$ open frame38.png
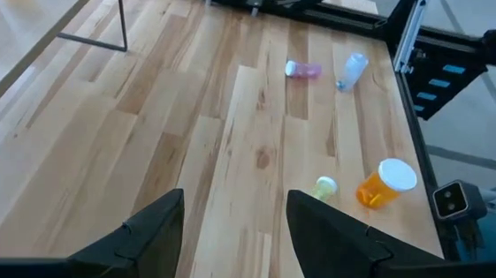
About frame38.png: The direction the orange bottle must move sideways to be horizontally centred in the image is left.
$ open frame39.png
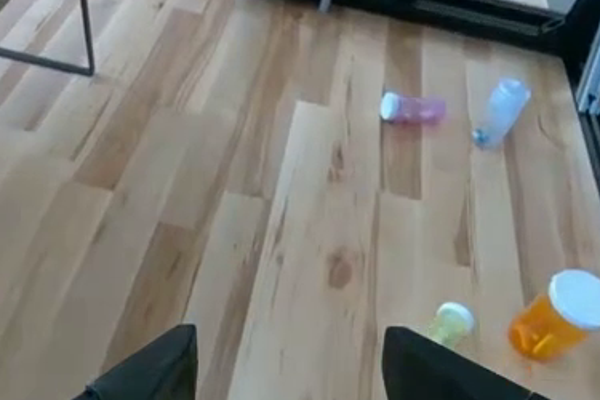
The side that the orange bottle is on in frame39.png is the right.
